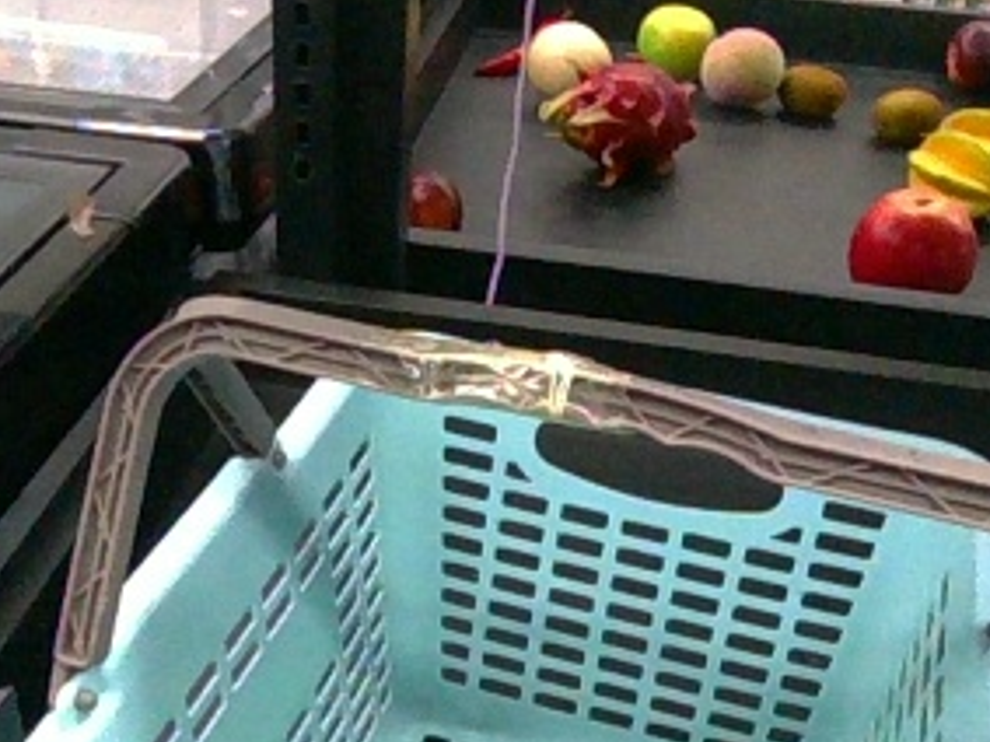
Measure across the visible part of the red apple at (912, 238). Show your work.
Real size ≈ 9.4 cm
Endpoints: (856, 233), (978, 245)
Size in the image = √((978 − 856)² + (245 − 233)²) = 123 px
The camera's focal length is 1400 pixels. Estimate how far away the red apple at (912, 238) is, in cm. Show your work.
Depth = focal length × real size ÷ size in the image = 1400 × 9.4 ÷ 123 = 107.0 cm
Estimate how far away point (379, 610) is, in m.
0.68
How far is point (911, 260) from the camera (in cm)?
110.2
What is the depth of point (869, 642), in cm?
60.4
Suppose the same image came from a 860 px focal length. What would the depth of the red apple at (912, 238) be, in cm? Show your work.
Depth = focal length × real size ÷ size in the image = 860 × 9.4 ÷ 123 = 65.7 cm
